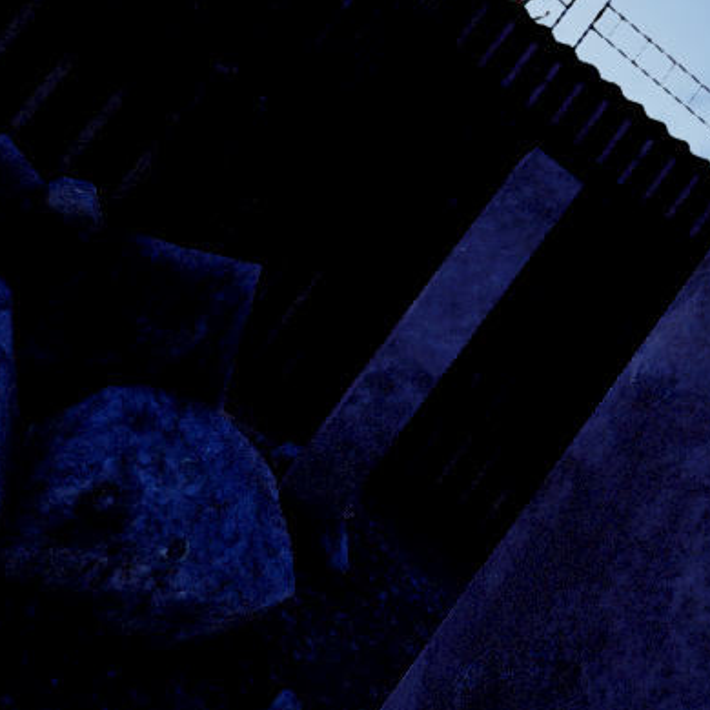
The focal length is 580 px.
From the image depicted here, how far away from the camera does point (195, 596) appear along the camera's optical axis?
10.1ft

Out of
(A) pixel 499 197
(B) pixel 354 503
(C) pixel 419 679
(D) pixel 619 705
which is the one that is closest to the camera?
(D) pixel 619 705

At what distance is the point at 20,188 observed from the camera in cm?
336

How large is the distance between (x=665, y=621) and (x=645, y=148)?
10.1 meters

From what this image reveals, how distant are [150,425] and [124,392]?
217 millimetres

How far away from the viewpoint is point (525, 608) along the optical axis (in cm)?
101

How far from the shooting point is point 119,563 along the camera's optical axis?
2.87 metres

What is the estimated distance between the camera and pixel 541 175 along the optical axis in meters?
5.44

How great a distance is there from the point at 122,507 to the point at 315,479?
3021 mm

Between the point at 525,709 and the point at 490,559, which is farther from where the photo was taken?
the point at 490,559

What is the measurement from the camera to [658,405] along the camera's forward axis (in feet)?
3.31

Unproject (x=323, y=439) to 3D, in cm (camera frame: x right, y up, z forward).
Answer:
(-27, -78, 568)

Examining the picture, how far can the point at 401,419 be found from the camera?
18.6ft

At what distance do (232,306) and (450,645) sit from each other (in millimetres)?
2988

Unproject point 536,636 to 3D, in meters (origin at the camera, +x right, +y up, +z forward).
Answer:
(0.29, -0.44, 0.94)

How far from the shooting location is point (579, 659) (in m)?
0.82

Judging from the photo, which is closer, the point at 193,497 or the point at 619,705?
the point at 619,705

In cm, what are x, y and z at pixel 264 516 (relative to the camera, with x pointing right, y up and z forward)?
(-52, -95, 368)

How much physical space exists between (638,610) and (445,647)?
500 mm

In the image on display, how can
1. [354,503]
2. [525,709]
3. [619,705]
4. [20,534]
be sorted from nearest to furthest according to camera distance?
[619,705] → [525,709] → [20,534] → [354,503]

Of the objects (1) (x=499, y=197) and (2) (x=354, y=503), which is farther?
(2) (x=354, y=503)

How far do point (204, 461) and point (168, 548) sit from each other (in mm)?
531

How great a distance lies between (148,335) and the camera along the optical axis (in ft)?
11.7
